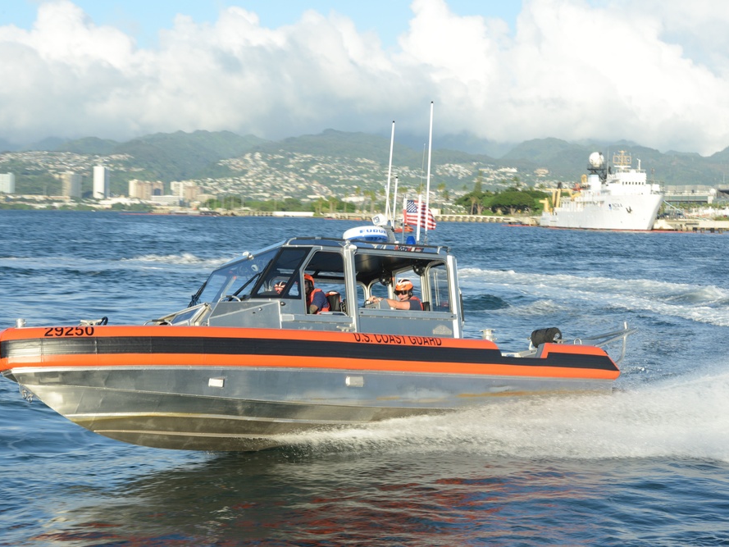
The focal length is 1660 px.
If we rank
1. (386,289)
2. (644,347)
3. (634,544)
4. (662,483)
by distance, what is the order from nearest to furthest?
(634,544), (662,483), (386,289), (644,347)

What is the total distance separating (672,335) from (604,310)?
331 inches

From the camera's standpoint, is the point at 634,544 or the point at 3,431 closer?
the point at 634,544

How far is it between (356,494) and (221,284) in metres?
3.75

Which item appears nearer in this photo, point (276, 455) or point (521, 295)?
point (276, 455)

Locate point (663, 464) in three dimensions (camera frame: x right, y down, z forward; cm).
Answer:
(329, 210, 1824)

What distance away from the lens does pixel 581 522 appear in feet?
49.2

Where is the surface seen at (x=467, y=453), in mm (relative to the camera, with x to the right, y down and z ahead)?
(1168, 2055, 18868)

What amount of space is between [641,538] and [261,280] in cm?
562

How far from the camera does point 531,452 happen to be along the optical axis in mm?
18966

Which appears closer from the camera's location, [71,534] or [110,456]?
[71,534]

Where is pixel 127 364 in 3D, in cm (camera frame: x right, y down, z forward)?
(-229, 88, 1597)

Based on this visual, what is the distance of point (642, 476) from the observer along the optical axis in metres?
17.4

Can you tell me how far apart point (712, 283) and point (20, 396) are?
46.3 metres

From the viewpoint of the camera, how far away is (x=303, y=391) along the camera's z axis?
17246mm

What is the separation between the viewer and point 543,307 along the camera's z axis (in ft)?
150

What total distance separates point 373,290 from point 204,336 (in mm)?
4392

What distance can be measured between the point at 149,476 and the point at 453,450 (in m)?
3.60

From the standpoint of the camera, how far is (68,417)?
1615 centimetres

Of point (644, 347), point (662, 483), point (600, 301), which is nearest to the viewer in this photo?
point (662, 483)

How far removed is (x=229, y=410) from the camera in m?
16.9

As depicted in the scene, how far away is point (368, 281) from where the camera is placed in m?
20.4

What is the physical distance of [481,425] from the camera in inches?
747
